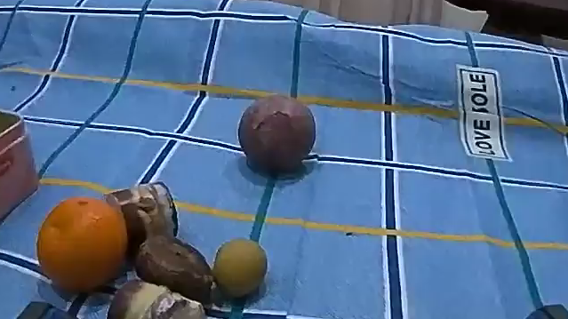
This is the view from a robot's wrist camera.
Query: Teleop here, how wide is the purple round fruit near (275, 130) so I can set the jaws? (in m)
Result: 0.049m or so.
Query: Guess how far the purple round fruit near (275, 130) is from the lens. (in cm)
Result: Maybe 34.3cm.
